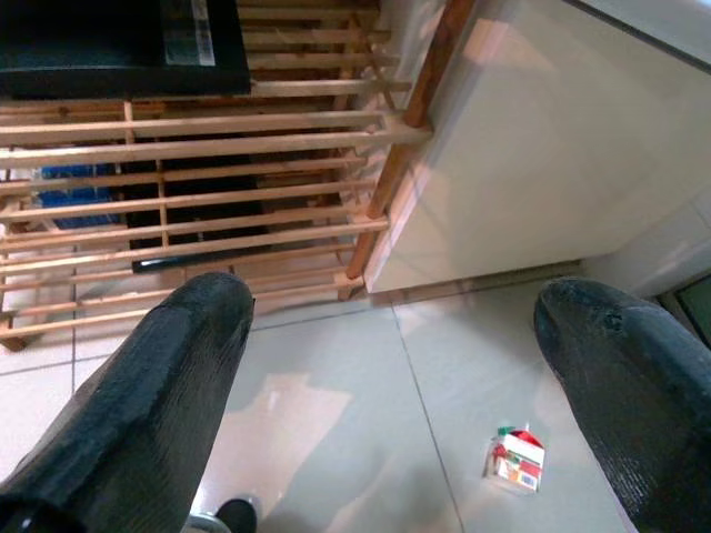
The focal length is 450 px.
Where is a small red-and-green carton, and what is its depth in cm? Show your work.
Pixel: (513, 458)
Edges: (489, 447), (544, 462)
Size in pixels = √((544 - 489)² + (462 - 447)²) = 57 px
Physical size ≈ 9.4 cm
Distance from the camera = focal length · physical size / size in pixels = 450 · 9.4 / 57 = 74.2 cm
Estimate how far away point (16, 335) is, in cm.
66.8
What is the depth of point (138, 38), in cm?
40.3
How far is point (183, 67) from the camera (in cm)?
40.6
